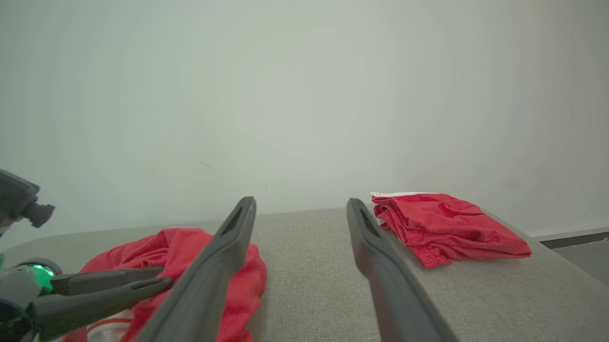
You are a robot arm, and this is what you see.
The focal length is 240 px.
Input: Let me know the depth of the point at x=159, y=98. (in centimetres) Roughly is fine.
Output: 59
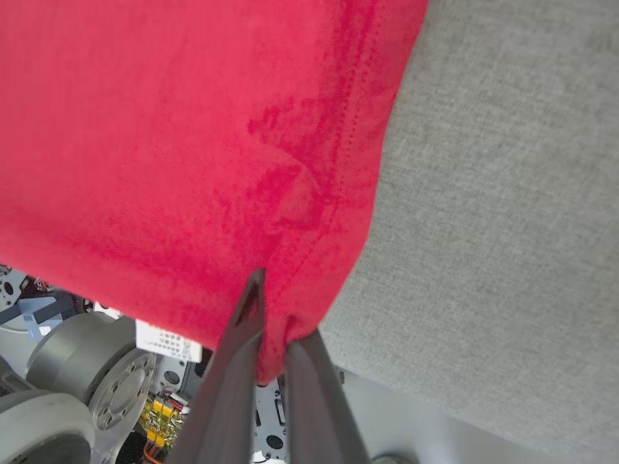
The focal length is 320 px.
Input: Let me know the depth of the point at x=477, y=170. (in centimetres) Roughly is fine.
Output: 11
